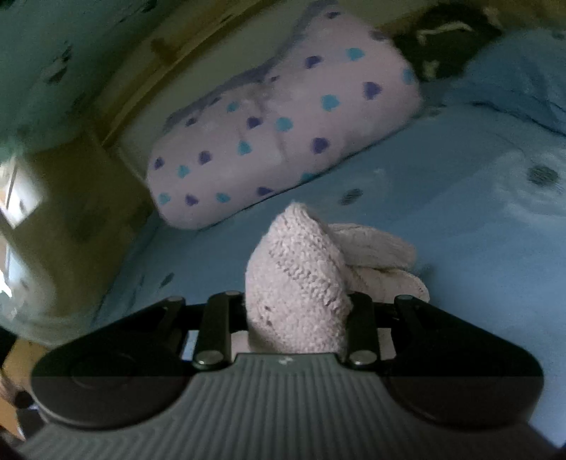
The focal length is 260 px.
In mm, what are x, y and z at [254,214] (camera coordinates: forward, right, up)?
(731, -91, 17)

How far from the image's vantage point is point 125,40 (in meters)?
0.872

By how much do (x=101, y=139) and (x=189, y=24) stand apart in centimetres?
80.5

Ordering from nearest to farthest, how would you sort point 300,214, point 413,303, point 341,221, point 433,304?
point 413,303, point 300,214, point 433,304, point 341,221

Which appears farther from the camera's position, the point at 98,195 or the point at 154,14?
the point at 98,195

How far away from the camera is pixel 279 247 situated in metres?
0.104

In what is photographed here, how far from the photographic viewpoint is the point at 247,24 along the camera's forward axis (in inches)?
37.06

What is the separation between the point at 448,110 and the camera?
54.6 cm

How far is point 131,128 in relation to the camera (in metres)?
1.257

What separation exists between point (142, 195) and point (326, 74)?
130.2 centimetres

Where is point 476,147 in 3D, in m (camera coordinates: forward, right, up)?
(0.379, 0.346, 0.133)

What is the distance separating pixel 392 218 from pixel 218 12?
1170 millimetres

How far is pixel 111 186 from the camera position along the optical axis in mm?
1206

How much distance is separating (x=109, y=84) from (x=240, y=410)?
1.597 metres

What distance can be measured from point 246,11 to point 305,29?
0.480 meters

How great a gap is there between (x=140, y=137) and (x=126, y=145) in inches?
5.29

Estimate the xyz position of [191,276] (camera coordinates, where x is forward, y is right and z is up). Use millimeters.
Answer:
(676, -262, -151)

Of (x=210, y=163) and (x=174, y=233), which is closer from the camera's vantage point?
(x=210, y=163)

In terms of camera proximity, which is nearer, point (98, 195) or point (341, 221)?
point (341, 221)

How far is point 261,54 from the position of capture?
3.364ft

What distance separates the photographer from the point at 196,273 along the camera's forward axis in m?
0.668

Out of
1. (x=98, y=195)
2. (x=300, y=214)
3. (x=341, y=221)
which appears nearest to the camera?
(x=300, y=214)

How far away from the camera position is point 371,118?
0.569 metres
